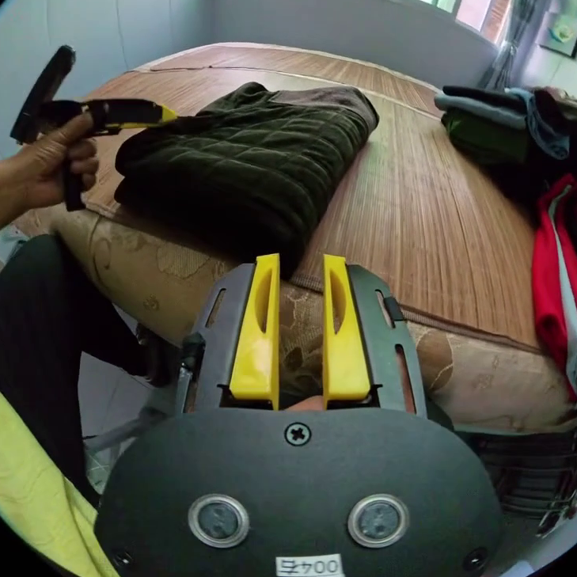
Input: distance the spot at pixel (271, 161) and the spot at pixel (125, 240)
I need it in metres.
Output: About 0.213 m apart.
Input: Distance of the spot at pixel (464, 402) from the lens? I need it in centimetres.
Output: 20.6 cm from the camera.
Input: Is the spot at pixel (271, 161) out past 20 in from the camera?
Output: nope
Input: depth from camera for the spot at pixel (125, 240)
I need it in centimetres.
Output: Roughly 24.2 cm from the viewpoint.
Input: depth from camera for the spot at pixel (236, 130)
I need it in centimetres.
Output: I'd estimate 24.2 cm.
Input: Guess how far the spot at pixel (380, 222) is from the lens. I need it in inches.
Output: It's 10.9 in away.
